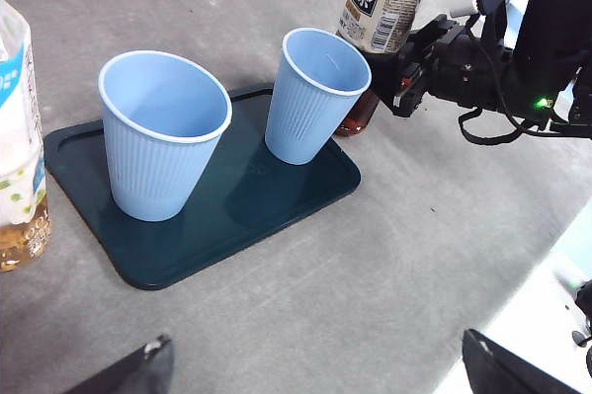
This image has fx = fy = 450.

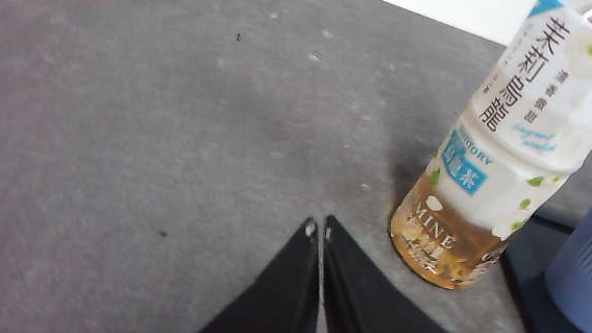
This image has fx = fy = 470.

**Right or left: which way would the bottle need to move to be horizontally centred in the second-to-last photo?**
right

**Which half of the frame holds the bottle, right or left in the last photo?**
right

